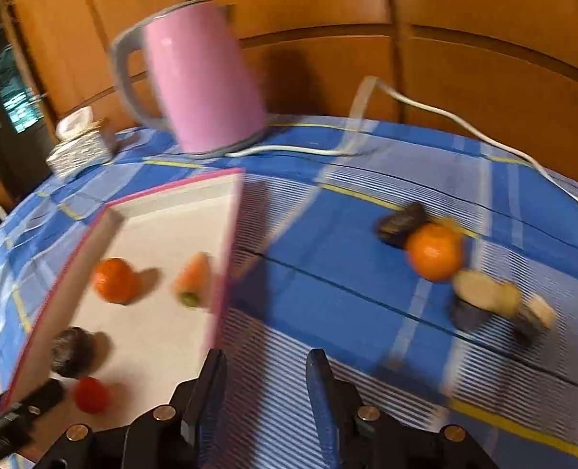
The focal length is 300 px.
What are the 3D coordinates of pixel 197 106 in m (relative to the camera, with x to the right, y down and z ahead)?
(-0.120, -0.180, 0.367)

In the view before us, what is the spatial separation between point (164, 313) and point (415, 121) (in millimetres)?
438

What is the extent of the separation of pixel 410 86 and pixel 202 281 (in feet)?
1.335

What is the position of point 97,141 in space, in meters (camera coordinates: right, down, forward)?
(-0.450, -0.245, 0.580)

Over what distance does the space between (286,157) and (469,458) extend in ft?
1.171

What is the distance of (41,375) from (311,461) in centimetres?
23.9

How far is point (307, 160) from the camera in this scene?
0.351 meters

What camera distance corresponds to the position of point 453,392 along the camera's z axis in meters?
0.136

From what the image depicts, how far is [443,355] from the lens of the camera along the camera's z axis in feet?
0.510

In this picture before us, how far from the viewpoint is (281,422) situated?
5.45 inches

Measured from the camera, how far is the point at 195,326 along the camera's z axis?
0.633 feet

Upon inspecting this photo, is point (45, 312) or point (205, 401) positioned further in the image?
point (45, 312)

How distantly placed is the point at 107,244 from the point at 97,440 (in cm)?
30.0

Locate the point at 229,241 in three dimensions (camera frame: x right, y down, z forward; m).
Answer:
(-0.044, 0.005, 0.215)

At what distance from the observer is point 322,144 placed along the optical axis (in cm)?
38.4

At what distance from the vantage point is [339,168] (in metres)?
0.329

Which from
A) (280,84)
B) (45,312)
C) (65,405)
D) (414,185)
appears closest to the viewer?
(65,405)

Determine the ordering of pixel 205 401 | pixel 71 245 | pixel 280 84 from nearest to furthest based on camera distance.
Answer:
pixel 205 401 → pixel 71 245 → pixel 280 84

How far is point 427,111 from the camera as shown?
392mm

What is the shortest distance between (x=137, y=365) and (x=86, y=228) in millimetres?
293

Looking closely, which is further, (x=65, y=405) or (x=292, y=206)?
(x=292, y=206)

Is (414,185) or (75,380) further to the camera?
(414,185)

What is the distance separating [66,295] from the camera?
0.755 feet
